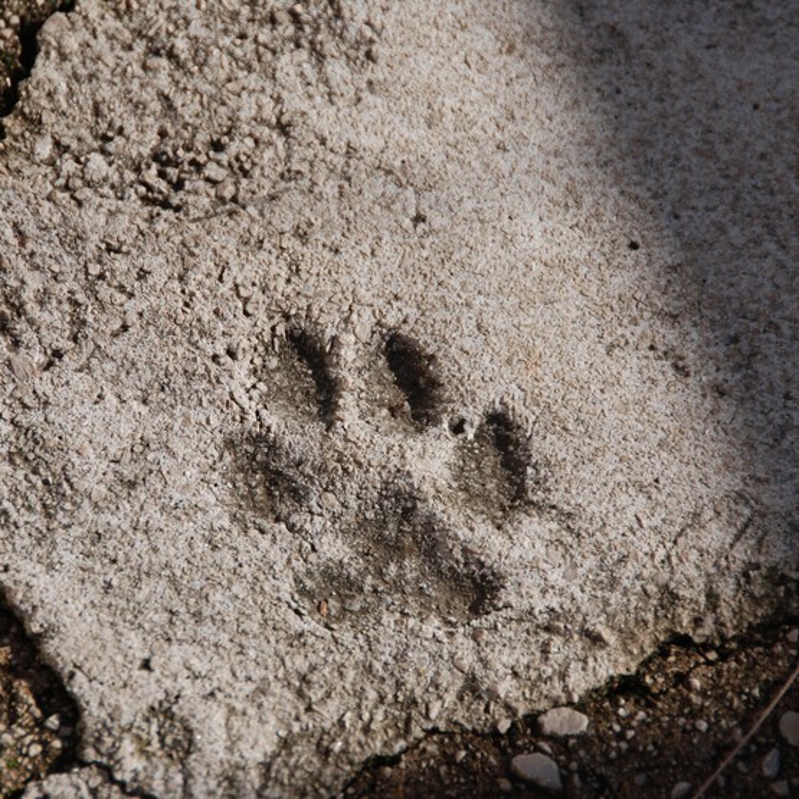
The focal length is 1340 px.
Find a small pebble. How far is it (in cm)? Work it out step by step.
Position in the image: (537, 770)
Endpoints: (513, 759), (562, 783)
Size in pixels = √((562 − 513)² + (783 − 759)²) = 55 px
True size ≈ 1.2 cm
Distance = focal length × true size / size in pixels = 1340 × 1.2 / 55 = 29.2 cm
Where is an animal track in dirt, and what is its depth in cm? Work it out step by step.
Position in the image: (379, 480)
Endpoints: (272, 341), (488, 612)
Size in pixels = √((488 − 272)² + (612 − 341)²) = 347 px
True size ≈ 7.7 cm
Distance = focal length × true size / size in pixels = 1340 × 7.7 / 347 = 29.7 cm
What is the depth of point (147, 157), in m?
0.308
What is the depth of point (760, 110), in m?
0.337
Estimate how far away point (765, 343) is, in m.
0.318
